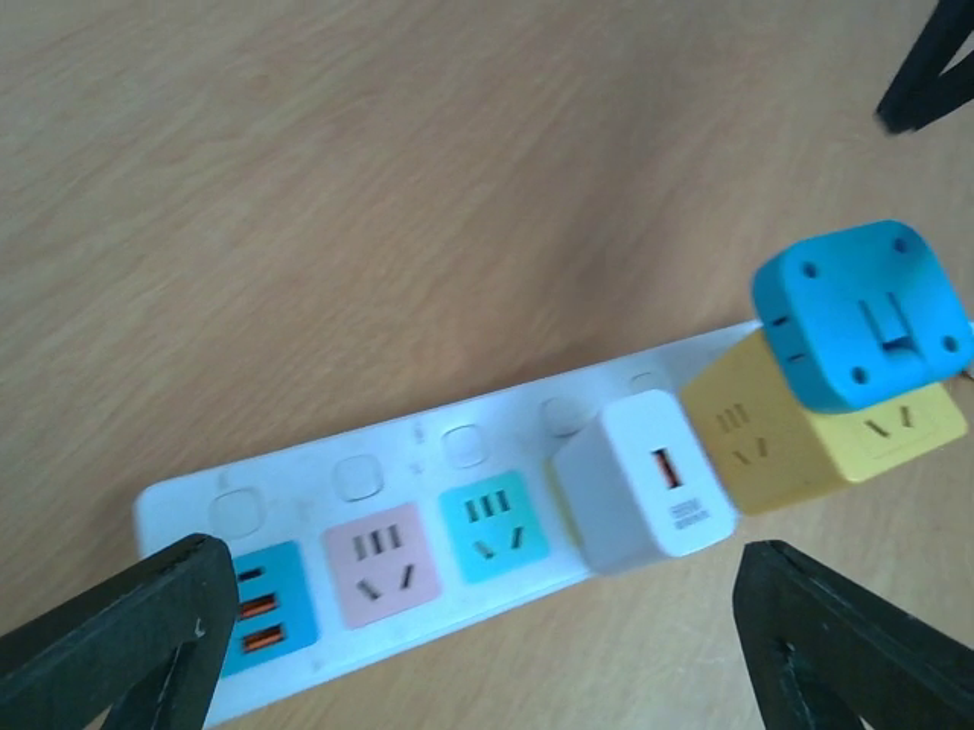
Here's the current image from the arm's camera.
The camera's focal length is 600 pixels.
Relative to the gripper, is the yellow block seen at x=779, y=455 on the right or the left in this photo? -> Right
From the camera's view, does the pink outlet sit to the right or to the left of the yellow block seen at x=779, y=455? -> Left
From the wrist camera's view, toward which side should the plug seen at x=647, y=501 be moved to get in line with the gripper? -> Left
